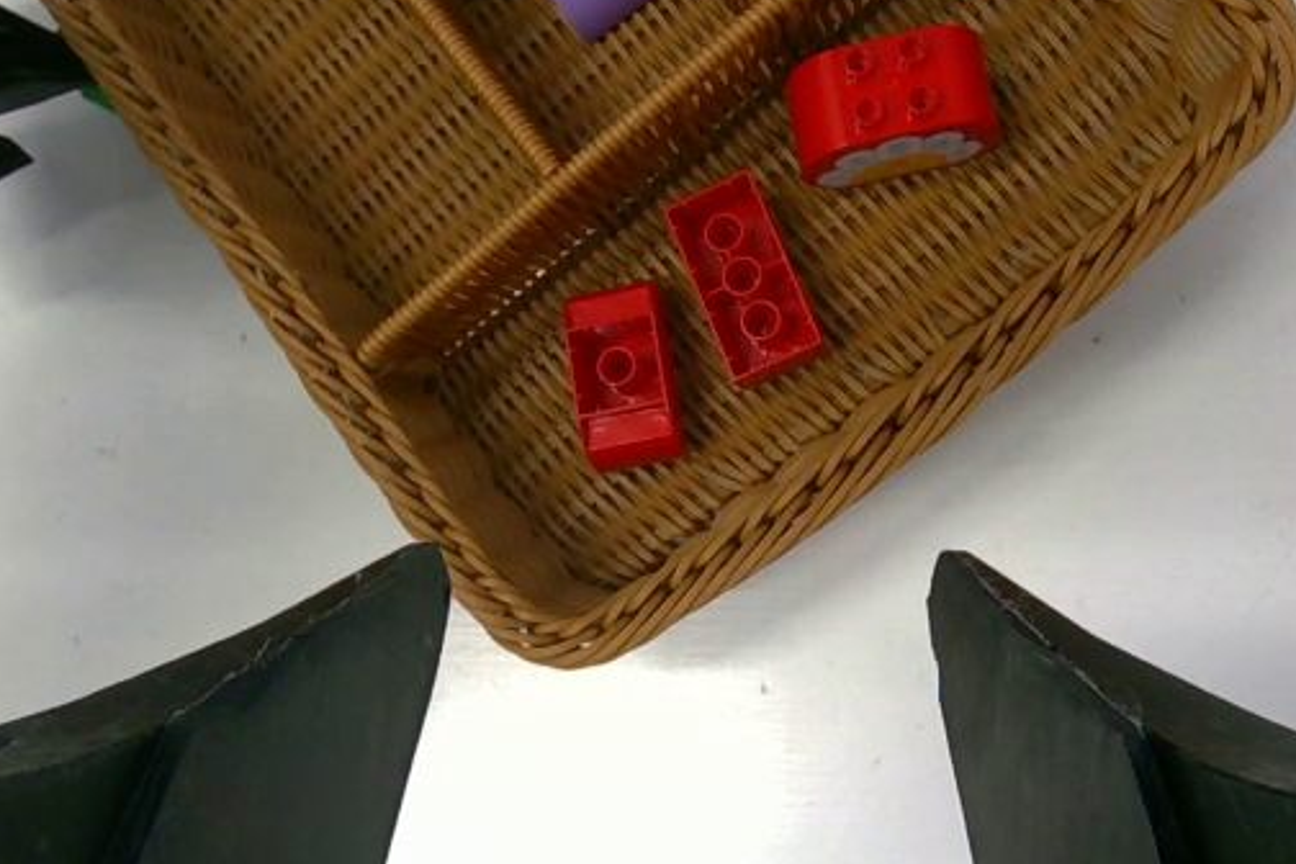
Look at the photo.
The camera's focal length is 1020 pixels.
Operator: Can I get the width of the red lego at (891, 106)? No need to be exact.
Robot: roughly 6 cm
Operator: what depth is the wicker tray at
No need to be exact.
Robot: roughly 38 cm
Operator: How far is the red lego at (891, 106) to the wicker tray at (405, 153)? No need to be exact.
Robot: roughly 18 cm
